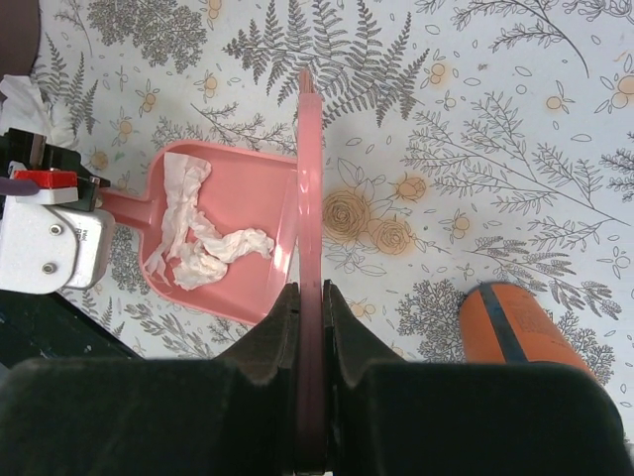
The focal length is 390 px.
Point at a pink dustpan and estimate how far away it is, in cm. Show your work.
Pixel: (250, 190)
Endpoints: (183, 305), (212, 144)
Apparent span = sqrt((212 - 183)^2 + (305 - 144)^2) = 164 px
Real span: about 13.7 cm
Distance from the camera = focal length * real span / apparent span = 390 * 13.7 / 164 = 32.6 cm
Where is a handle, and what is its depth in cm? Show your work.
Pixel: (131, 210)
Endpoints: (121, 224), (128, 194)
Apparent span = sqrt((128 - 121)^2 + (224 - 194)^2) = 31 px
Real span: about 2.6 cm
Distance from the camera = focal length * real span / apparent span = 390 * 2.6 / 31 = 32.7 cm
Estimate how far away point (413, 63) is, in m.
0.273
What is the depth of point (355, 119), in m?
0.291
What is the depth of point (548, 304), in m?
0.277
